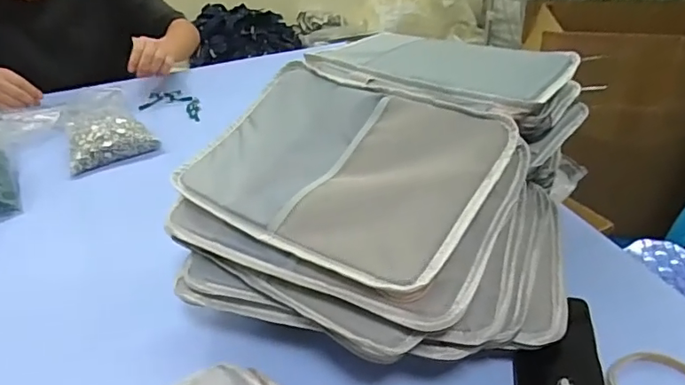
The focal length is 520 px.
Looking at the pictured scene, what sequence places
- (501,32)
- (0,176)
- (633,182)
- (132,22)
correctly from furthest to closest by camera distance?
(501,32) > (633,182) > (132,22) > (0,176)

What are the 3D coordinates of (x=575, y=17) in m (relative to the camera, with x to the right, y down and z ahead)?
(0.801, -0.602, 1.798)

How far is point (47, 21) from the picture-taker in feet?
4.30

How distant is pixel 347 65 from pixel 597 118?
1.34m

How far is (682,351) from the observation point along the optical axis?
1.971 ft

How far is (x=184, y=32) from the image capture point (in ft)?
4.27

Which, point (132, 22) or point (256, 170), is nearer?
point (256, 170)

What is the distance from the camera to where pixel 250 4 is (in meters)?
2.17

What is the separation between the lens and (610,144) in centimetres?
170.5

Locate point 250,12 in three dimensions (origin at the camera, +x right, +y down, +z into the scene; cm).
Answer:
(-37.1, -72.7, 211.4)

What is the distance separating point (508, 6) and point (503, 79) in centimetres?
197.5

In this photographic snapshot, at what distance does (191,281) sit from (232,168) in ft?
0.39

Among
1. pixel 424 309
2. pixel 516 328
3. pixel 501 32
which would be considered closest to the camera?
pixel 424 309

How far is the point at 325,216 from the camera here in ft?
1.56

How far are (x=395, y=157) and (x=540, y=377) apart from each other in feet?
0.83

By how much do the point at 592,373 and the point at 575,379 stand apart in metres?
0.02

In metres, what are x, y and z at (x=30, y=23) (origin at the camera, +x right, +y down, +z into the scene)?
(-0.772, -0.418, 1.294)

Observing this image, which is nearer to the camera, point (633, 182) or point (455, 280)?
point (455, 280)

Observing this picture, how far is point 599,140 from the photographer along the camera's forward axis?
1705 mm

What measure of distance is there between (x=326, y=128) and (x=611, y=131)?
1435 millimetres

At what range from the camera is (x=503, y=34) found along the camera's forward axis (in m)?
2.54

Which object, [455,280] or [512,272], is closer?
[455,280]

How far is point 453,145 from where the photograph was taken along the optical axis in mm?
503
